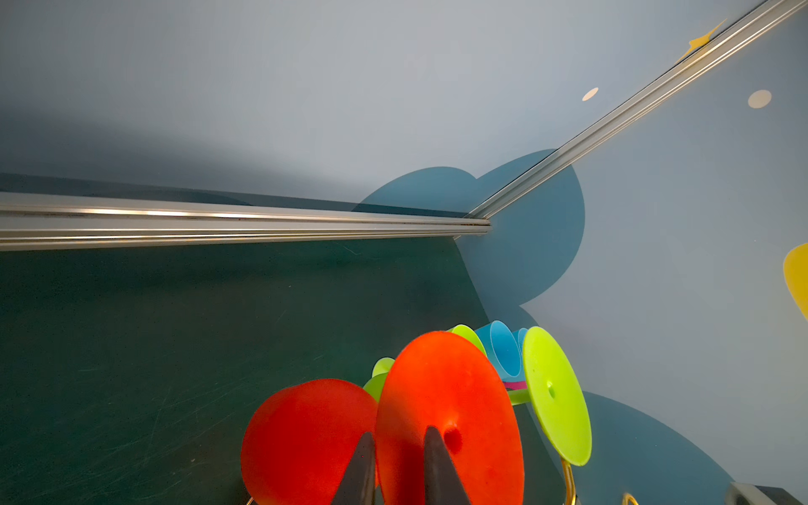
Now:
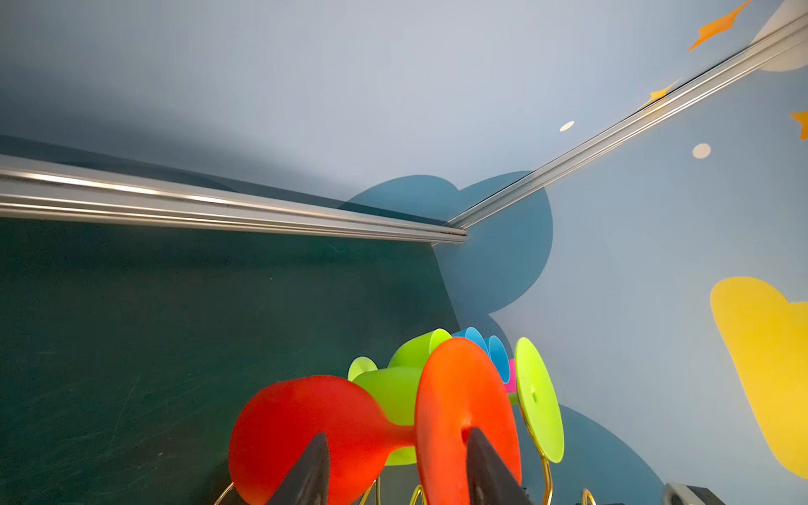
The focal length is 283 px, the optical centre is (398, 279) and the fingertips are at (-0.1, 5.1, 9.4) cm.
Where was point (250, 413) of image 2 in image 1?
[260, 418]
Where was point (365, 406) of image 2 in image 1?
[364, 409]
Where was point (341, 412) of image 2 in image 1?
[340, 416]
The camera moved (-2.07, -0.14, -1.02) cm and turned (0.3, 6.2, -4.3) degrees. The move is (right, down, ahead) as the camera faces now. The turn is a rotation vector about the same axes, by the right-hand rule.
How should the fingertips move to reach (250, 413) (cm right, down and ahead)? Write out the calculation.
Same point in image 1: (260, 418)
Lens distortion: small
Corrected for the turn = (260, 418) rotated by (-0.3, -6.2, 4.3) degrees = (208, 416)
Disparity in x = 208 - 250 = -42 px
Pixels from centre = 208 - 398 = -190 px
Depth = (focal length * move right - pixels from centre * move ahead) / disparity = (283 * (-2.07) - (-190) * (-1.02)) / (-42) = (-585.81 - 193.8) / (-42) = -779.61 / (-42) = 18.6 cm
Right of the camera ≈ -9.7 cm
Down from the camera ≈ 8.0 cm
Offset = (right, down, depth) - fingertips = (-9.7, 8.0, 18.6) - (-0.1, 5.1, 9.4) = (-9.6, 2.9, 9.2) cm
Between the fingers? no
